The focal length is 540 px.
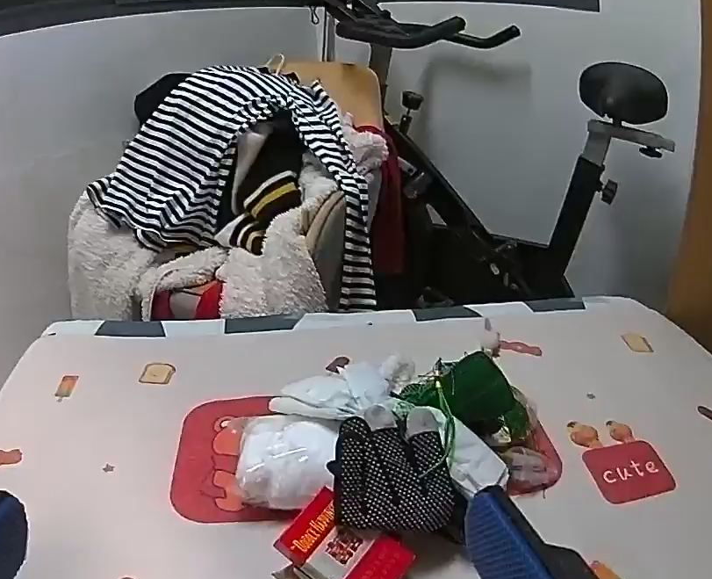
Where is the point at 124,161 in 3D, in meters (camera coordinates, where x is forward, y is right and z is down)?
(1.002, -0.457, -0.269)

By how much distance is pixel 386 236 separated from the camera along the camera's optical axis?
3.903ft

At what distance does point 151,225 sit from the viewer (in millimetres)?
988

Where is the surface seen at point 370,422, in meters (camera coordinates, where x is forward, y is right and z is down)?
(0.402, 0.012, 0.099)

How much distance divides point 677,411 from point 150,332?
702 millimetres

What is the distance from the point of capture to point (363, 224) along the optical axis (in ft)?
3.196

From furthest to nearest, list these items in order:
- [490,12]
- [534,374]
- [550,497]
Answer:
[490,12]
[534,374]
[550,497]

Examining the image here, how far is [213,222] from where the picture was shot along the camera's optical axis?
3.308ft

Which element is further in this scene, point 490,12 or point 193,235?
point 490,12

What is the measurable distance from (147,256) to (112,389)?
1.540ft

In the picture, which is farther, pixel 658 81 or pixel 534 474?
pixel 658 81

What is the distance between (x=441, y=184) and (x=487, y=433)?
966mm

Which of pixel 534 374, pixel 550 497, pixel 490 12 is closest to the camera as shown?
pixel 550 497

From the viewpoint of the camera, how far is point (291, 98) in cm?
98.2

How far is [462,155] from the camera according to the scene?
1.549m

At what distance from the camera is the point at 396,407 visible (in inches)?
16.59

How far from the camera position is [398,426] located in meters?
0.414

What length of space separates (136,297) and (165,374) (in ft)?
1.350

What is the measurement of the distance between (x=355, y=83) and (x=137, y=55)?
523mm

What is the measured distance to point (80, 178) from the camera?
3.597 ft

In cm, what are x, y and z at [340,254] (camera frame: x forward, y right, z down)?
(93.0, -2.6, -6.0)

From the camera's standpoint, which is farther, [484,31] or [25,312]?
[484,31]

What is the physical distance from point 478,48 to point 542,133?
0.282 meters
